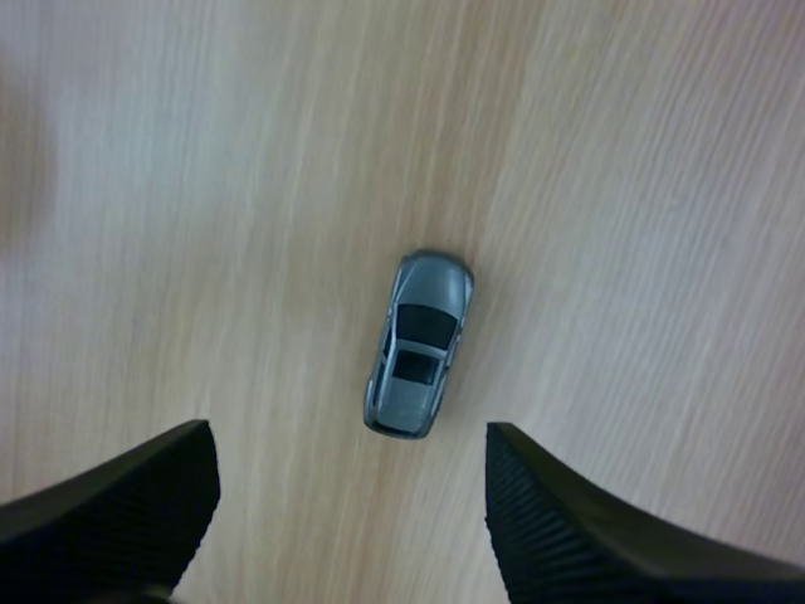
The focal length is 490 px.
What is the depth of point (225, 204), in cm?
17.2
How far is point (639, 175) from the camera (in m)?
0.16
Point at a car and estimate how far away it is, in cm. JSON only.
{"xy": [434, 283], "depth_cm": 16.0}
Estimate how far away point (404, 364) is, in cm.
16.0
